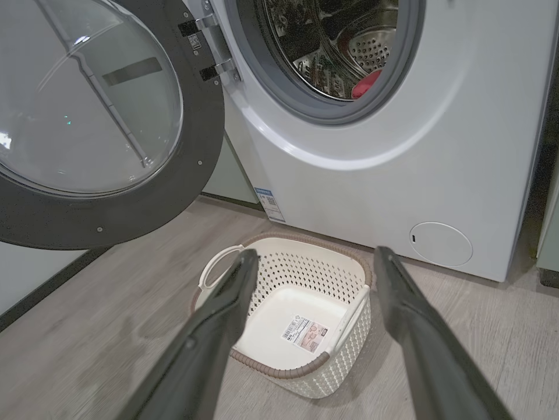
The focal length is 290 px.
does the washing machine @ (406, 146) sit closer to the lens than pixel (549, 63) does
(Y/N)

N

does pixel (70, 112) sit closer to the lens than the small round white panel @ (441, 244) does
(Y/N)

Y

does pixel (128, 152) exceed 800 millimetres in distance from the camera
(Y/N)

N

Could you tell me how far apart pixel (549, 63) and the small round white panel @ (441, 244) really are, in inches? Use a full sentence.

From pixel (549, 63) to the small round white panel @ (441, 244) it is 13.0 inches.

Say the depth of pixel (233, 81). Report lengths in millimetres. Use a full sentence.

Along the camera's viewing axis, pixel (233, 81) is 596 millimetres out.

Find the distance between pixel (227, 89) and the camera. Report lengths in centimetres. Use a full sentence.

The camera is separated from pixel (227, 89) by 60.8 centimetres.

